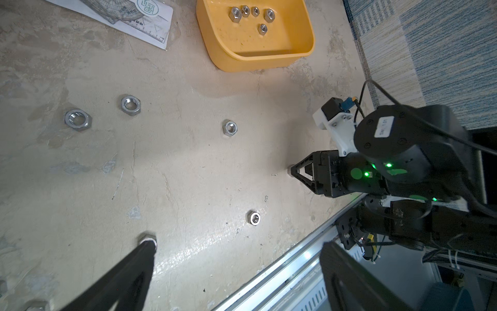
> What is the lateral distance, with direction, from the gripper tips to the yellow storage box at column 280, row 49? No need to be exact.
9 centimeters to the right
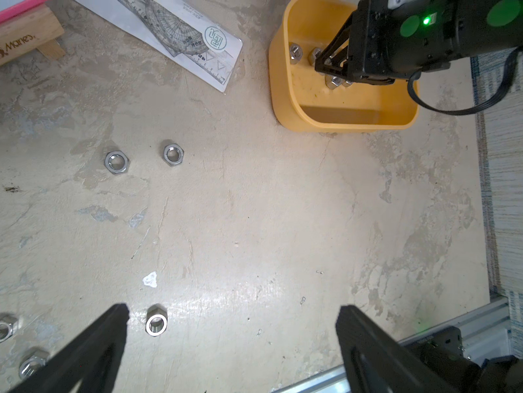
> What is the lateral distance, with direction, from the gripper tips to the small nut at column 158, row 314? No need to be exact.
9 centimeters to the left
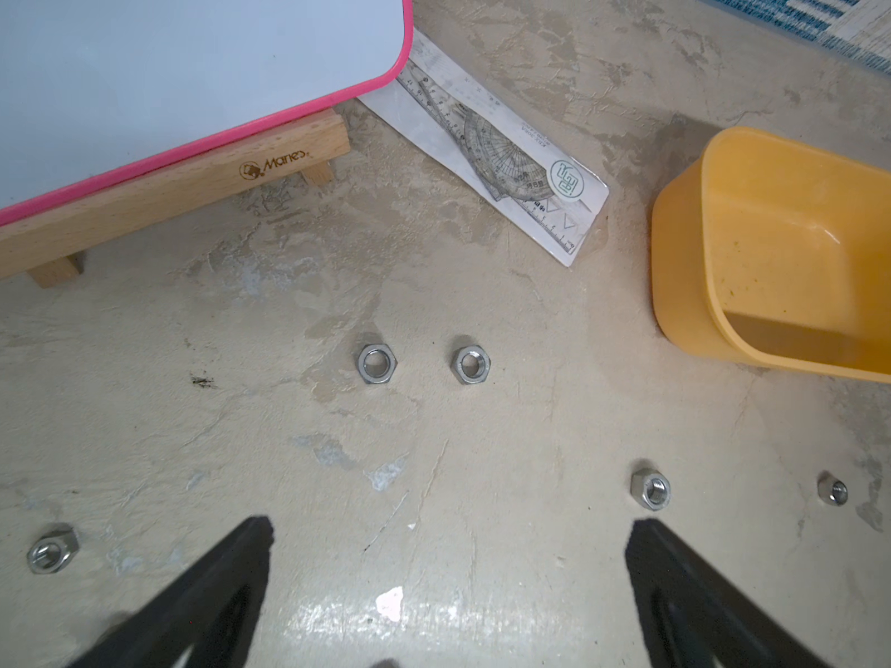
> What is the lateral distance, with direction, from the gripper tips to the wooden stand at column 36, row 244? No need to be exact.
19 centimeters to the left
